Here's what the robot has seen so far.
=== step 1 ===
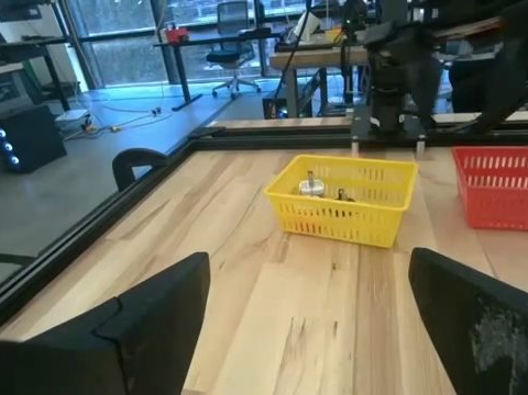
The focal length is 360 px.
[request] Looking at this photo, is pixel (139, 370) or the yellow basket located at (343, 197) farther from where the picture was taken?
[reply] I'd go with the yellow basket located at (343, 197).
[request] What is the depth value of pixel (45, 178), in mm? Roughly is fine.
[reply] Looks like 3000 millimeters.
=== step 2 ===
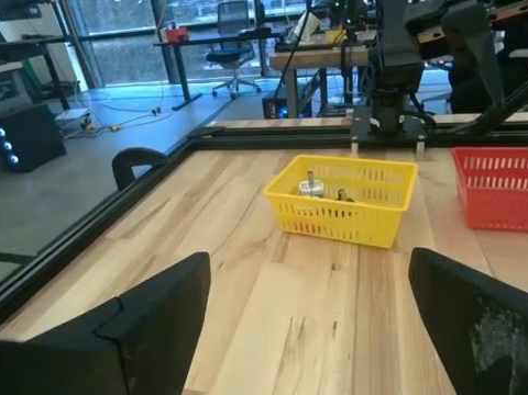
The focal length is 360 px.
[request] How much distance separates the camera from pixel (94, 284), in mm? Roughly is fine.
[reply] It's 379 millimeters away.
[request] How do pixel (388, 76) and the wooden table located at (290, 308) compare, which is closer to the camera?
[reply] Going with the wooden table located at (290, 308).
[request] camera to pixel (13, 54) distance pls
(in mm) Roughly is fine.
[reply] Maybe 3521 millimeters.
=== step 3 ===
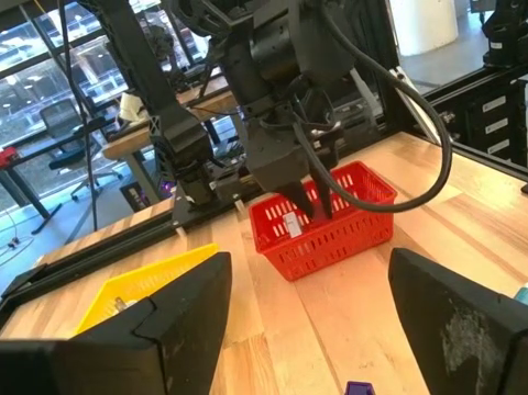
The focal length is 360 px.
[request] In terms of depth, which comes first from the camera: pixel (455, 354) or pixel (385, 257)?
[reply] I'd say pixel (455, 354).
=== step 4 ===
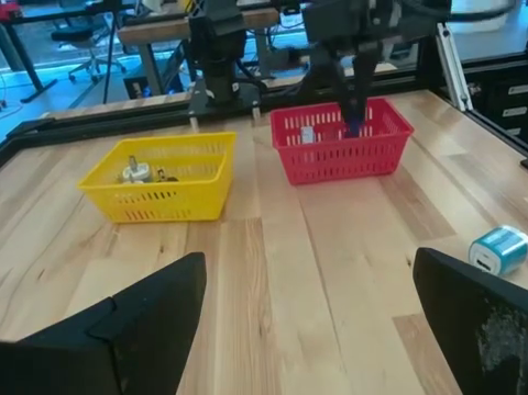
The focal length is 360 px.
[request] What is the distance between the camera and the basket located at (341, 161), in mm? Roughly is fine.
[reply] 396 millimeters, roughly.
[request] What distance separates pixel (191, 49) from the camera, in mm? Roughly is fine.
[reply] Close to 580 millimeters.
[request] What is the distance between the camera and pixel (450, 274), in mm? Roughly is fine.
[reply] 85 millimeters.
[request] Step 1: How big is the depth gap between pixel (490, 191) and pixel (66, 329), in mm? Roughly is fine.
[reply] About 284 millimeters.
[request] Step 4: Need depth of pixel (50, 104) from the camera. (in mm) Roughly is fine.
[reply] 3556 millimeters from the camera.
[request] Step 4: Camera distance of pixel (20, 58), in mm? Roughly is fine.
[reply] I'd say 4185 millimeters.
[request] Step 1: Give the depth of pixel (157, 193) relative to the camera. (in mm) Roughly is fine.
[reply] I'd say 558 millimeters.
